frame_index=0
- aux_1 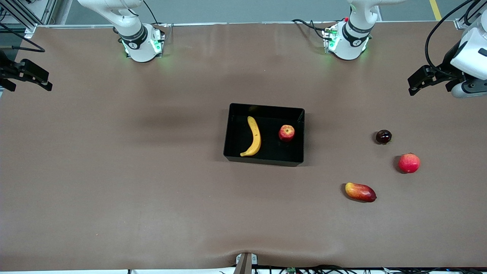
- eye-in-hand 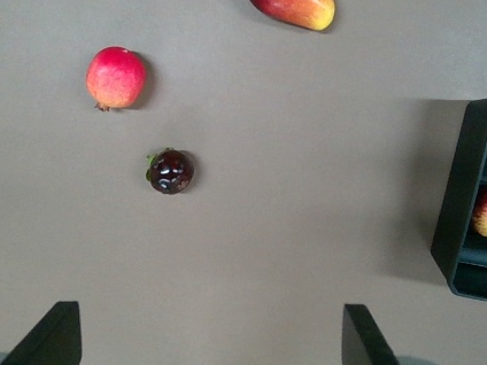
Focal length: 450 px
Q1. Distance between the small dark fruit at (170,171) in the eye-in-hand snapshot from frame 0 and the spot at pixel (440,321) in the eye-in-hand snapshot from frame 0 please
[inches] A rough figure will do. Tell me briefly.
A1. 17in

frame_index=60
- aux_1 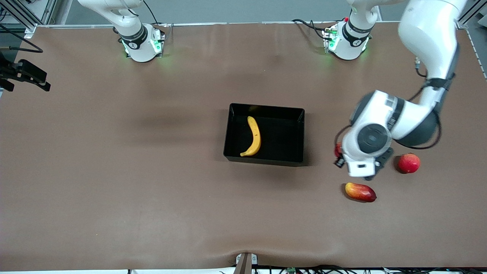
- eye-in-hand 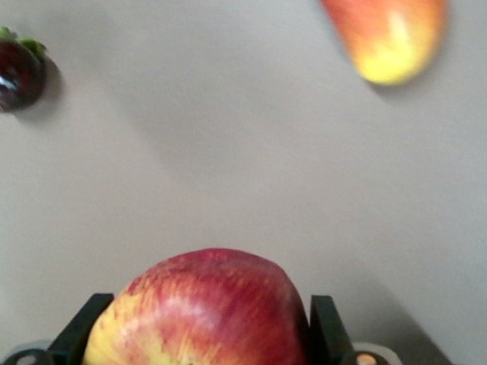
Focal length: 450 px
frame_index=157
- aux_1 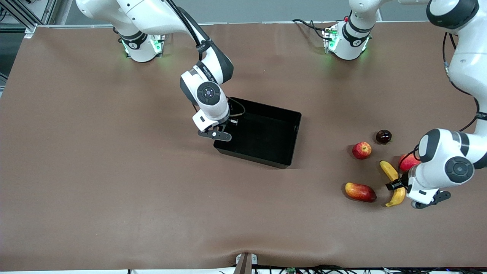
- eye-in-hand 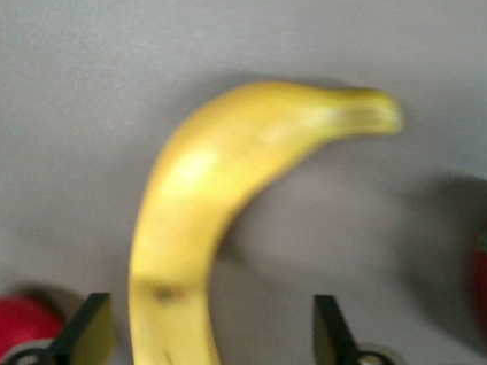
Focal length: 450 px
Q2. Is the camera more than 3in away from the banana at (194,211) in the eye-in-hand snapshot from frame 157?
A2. Yes

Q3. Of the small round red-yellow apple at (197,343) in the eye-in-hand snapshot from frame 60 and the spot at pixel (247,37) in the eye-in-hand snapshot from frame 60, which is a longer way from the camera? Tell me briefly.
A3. My answer is the spot at pixel (247,37) in the eye-in-hand snapshot from frame 60.

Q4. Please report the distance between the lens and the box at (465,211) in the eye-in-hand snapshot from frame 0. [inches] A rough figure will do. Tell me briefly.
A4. About 20in.

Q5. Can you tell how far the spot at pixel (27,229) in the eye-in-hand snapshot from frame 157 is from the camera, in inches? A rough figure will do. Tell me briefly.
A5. It's roughly 8in from the lens.

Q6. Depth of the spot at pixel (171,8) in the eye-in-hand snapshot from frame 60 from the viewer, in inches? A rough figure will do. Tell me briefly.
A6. 12in, roughly.

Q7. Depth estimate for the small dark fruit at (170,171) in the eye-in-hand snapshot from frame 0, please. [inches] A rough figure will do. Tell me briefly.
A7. Its depth is about 23in.

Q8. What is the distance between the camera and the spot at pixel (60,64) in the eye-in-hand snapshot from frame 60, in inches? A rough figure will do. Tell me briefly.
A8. Approximately 14in.

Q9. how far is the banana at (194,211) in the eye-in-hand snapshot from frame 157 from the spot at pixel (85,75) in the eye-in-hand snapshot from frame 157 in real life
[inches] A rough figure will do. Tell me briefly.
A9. It comes to 3in.

